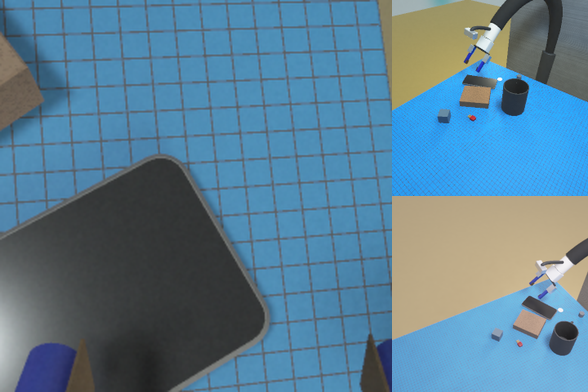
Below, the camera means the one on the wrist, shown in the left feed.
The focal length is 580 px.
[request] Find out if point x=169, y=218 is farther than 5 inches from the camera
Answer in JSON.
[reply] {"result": true}
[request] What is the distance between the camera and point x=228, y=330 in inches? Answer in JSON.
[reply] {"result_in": 7.4}
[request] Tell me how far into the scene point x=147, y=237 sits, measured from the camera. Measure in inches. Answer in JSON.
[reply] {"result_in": 7.6}
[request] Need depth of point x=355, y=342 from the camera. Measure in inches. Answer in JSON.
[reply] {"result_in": 7.8}
